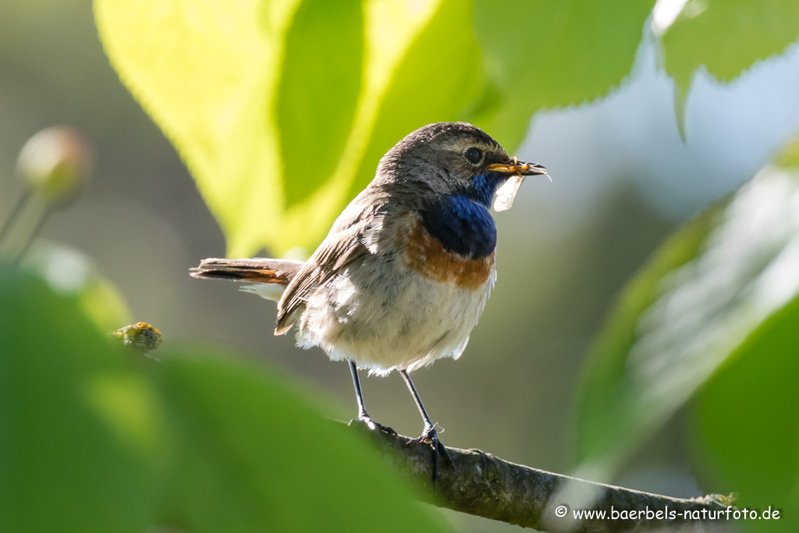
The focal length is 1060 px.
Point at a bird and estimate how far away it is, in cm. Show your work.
Location: (396, 261)
Opposite edges: (307, 347), (499, 146)
Size in the image = sqrt((499 - 307)^2 + (347 - 146)^2) = 278 px
Actual size ≈ 9.3 cm
Distance = focal length * actual size / size in the image = 1060 * 9.3 / 278 = 35.5 cm
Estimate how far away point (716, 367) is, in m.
0.167
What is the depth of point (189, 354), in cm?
16.1
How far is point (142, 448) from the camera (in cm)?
15.9
